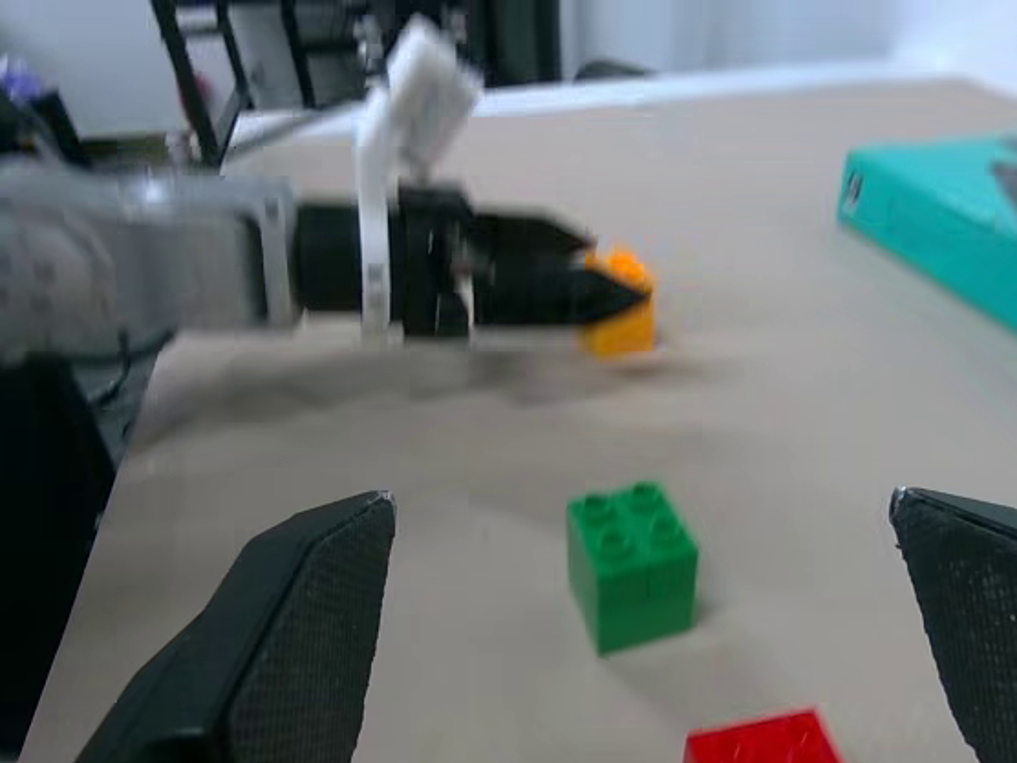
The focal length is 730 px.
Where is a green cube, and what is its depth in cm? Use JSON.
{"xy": [631, 548], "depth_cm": 19.5}
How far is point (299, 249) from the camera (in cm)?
27.2
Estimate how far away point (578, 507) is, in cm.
20.8
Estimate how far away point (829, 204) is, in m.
0.490
